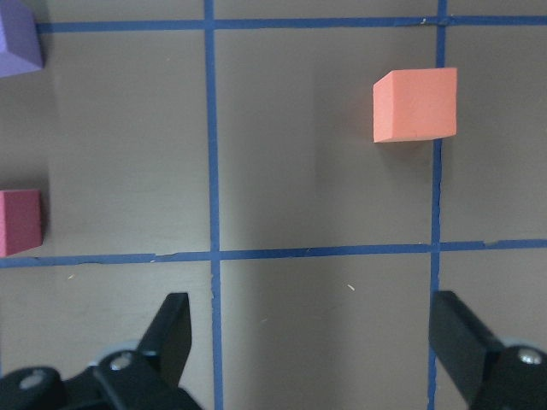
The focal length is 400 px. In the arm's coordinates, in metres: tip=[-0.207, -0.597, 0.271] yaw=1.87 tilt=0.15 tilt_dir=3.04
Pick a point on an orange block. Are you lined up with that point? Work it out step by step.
Orange block: pixel (414, 100)
Going straight down, the gripper lands at: (282, 221)
Offset right in the image ≈ 0.119 m
Offset up in the image ≈ 0.116 m
Image right, in the arm's axes = (cos(yaw), sin(yaw)) = (cos(1.87), sin(1.87)) = (-0.295, 0.956)
Image up, in the arm's axes = (-sin(yaw), cos(yaw)) = (-0.956, -0.295)
Move = offset right × image right + offset up × image up = 0.119 × (-0.295, 0.956) + 0.116 × (-0.956, -0.295) = (-0.146, 0.080) m
Target = tip + move = (-0.207, -0.597) + (-0.146, 0.080) = (-0.353, -0.517) m
Distance to move = √((-0.146)² + 0.080²) = 0.166 m
Lined up (within 0.02 m)? 0.166 ≥ 0.02, so no
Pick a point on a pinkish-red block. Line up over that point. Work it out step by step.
Pinkish-red block: pixel (20, 205)
Going straight down, the gripper lands at: (282, 221)
Offset right in the image ≈ -0.254 m
Offset up in the image ≈ 0.025 m
Image right, in the arm's axes = (cos(yaw), sin(yaw)) = (cos(1.87), sin(1.87)) = (-0.295, 0.956)
Image up, in the arm's axes = (-sin(yaw), cos(yaw)) = (-0.956, -0.295)
Move = offset right × image right + offset up × image up = -0.254 × (-0.295, 0.956) + 0.025 × (-0.956, -0.295) = (0.051, -0.250) m
Target = tip + move = (-0.207, -0.597) + (0.051, -0.250) = (-0.156, -0.847) m
Distance to move = √(0.051² + (-0.250)²) = 0.255 m
Already lined up (within 0.02 m)? 0.255 ≥ 0.02, so no
